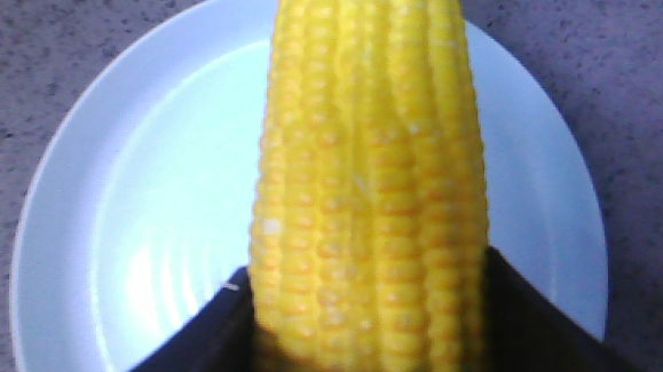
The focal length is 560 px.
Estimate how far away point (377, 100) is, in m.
0.095
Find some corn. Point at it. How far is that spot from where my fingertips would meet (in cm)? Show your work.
Where the fingertips would meet: at (377, 306), depth ≈ 11.7 cm
Corn: at (370, 224), depth ≈ 9.0 cm
Forward = object depth − fingertip depth = 9.0 − 11.7 = -2.7 cm
Right of the fingertips ≈ -0.2 cm
Down from the fingertips ≈ -2.0 cm
Distance = √(forward² + right² + down²) = √((-2.7)² + (-0.2)² + (-2.0)²) = 3.4 cm
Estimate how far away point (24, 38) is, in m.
0.229
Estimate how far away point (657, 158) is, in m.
0.197
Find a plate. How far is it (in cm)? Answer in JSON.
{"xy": [135, 216], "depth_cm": 20.5}
